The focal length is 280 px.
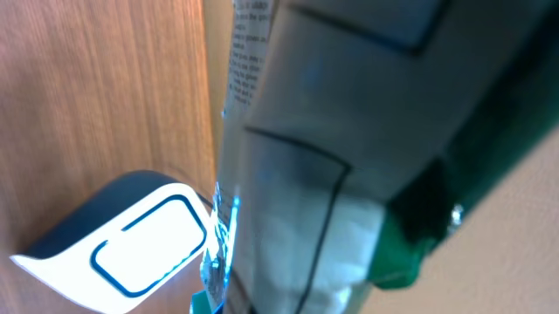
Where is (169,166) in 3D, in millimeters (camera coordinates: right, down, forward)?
(-126, 11, 331)

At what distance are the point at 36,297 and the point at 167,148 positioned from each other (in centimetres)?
17.3

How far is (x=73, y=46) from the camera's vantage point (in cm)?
22.9

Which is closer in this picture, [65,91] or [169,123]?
[65,91]

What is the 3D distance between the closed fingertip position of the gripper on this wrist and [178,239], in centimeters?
18.6

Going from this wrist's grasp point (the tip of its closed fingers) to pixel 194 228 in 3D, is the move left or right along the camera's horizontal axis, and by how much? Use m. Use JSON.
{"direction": "left", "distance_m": 0.076}

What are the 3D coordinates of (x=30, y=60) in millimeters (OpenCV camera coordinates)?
(-182, -71, 207)

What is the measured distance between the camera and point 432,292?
28.3cm

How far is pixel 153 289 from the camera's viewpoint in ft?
0.822

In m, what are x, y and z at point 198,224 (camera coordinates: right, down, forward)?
(-0.072, 0.063, 0.263)

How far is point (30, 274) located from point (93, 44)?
0.198 m

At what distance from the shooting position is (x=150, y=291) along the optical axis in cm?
24.9

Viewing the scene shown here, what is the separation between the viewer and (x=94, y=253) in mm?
205

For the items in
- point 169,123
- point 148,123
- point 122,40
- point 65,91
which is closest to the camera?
point 65,91

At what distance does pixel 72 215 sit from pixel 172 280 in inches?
6.94

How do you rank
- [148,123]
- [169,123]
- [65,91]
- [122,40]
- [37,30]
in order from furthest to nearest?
[169,123] → [148,123] → [122,40] → [65,91] → [37,30]

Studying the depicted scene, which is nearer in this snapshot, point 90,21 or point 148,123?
point 90,21

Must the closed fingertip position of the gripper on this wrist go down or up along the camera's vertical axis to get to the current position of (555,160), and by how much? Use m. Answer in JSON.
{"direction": "up", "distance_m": 0.032}

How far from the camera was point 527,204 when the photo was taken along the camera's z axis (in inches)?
8.72

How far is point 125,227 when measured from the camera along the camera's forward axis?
215mm

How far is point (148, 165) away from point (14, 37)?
15.1cm

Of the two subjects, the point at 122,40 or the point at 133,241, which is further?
the point at 122,40

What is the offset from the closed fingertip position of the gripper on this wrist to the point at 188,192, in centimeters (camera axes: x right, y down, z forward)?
(-7.6, -0.4, 14.8)

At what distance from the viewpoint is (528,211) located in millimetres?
222

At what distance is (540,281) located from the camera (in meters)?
0.230

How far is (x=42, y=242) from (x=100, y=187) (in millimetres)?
62
